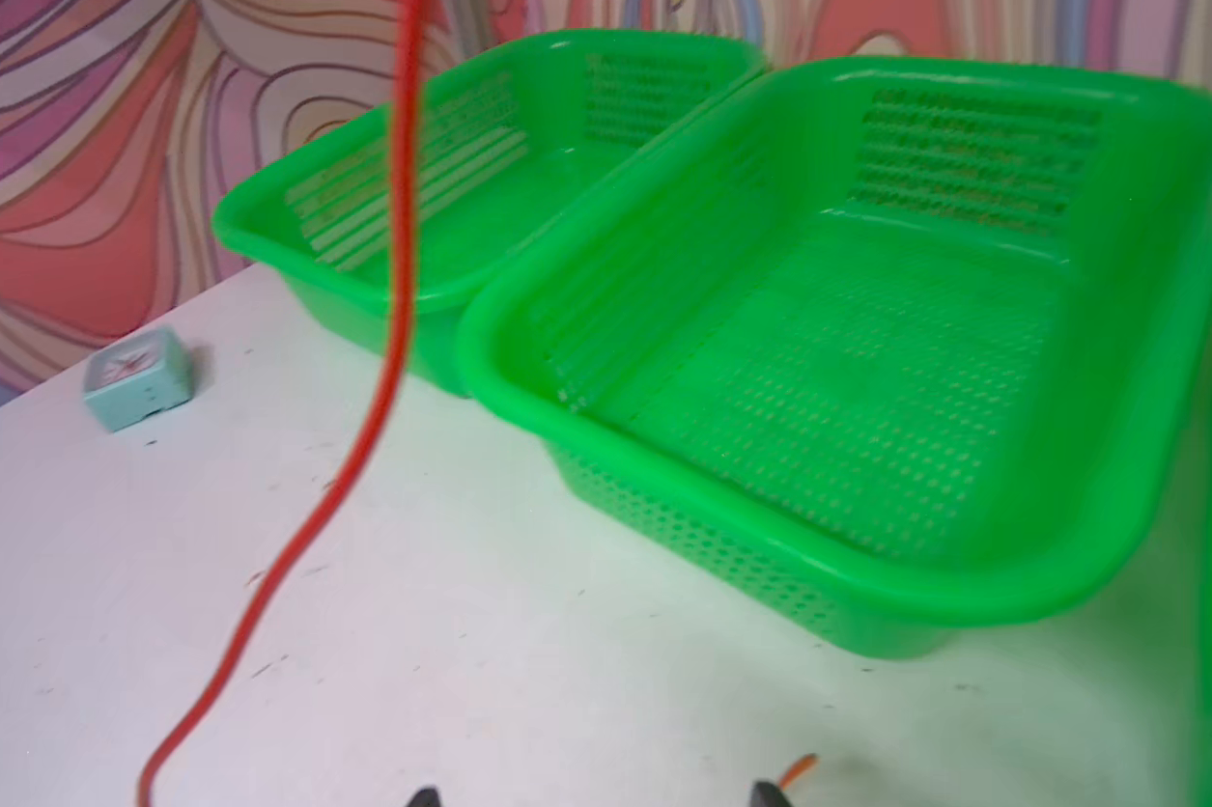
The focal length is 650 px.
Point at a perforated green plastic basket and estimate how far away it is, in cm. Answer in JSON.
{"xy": [843, 346], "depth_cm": 38.9}
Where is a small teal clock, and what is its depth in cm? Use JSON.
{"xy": [134, 382], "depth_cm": 44.4}
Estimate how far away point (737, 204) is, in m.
0.437
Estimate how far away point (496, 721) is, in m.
0.273
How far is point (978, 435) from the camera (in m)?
0.326
